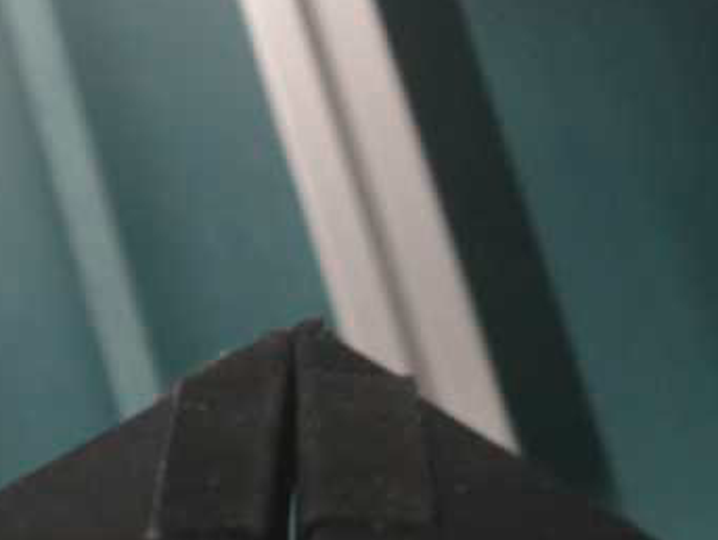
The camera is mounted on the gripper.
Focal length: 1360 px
3D dist the point at (x=277, y=298) to the point at (x=227, y=107): 5.5 cm
the point at (x=264, y=132) depth (from camera): 37.6 cm
point-to-point distance the point at (x=603, y=432)–the point at (x=264, y=132): 12.1 cm
the point at (x=277, y=298) observed depth: 37.0 cm
the point at (x=181, y=28) observed depth: 38.0 cm
